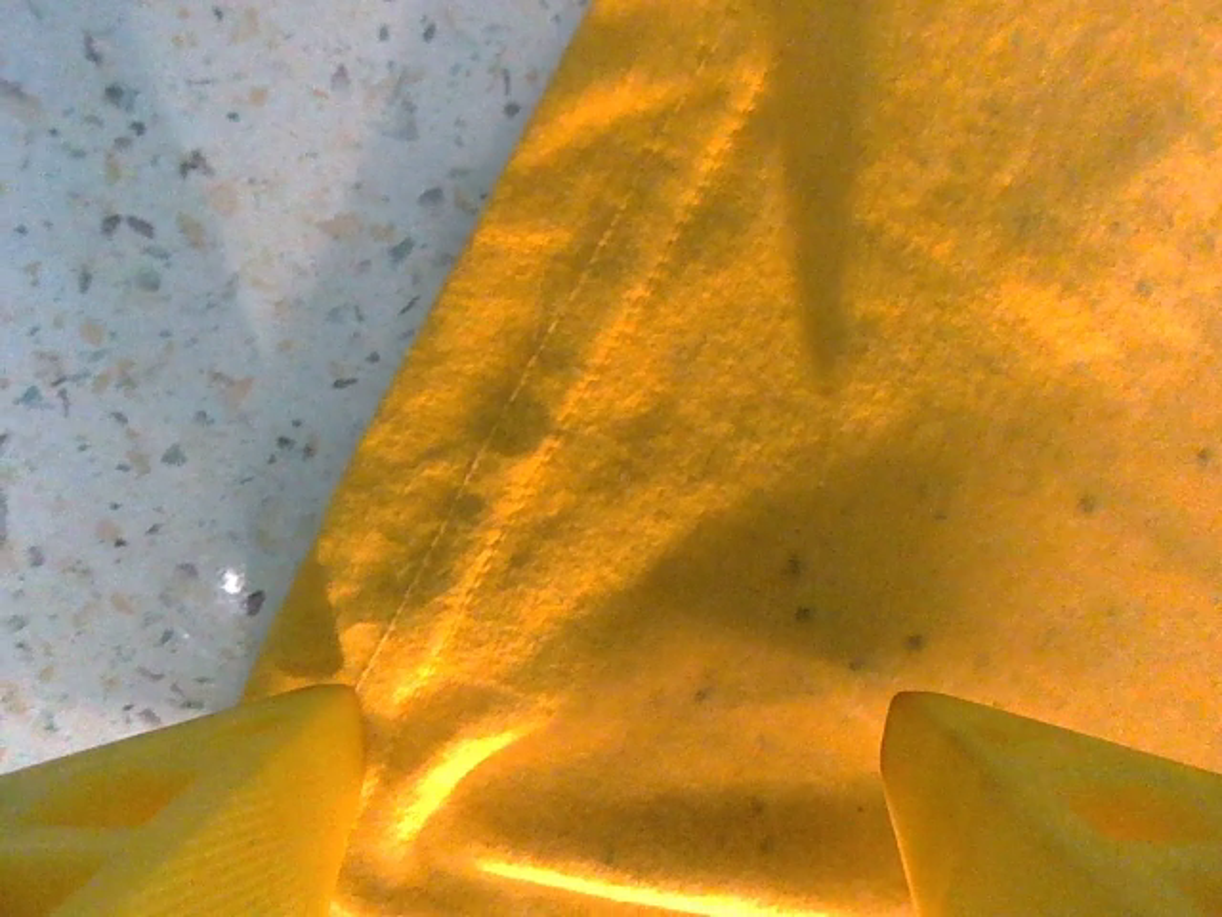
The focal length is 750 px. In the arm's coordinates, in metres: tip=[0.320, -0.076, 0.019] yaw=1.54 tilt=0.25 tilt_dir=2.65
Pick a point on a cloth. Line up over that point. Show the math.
Cloth: pixel (804, 405)
Going straight down, the gripper lands at: (615, 701)
Error right in the picture ≈ 0.024 m
Error up in the picture ≈ 0.040 m
Picture right, in the arm's axes = (cos(yaw), sin(yaw)) = (cos(1.54), sin(1.54)) = (0.031, 1.000)
Picture up, in the arm's axes = (-sin(yaw), cos(yaw)) = (-1.000, 0.031)
Move = error right × picture right + error up × picture up = 0.024 × (0.031, 1.000) + 0.040 × (-1.000, 0.031) = (-0.039, 0.025) m
New position = tip + move = (0.320, -0.076) + (-0.039, 0.025) = (0.281, -0.051) m
Distance to move = √((-0.039)² + 0.025²) = 0.046 m
Lined up before moving (within 0.02 m)? 0.046 ≥ 0.02, so no
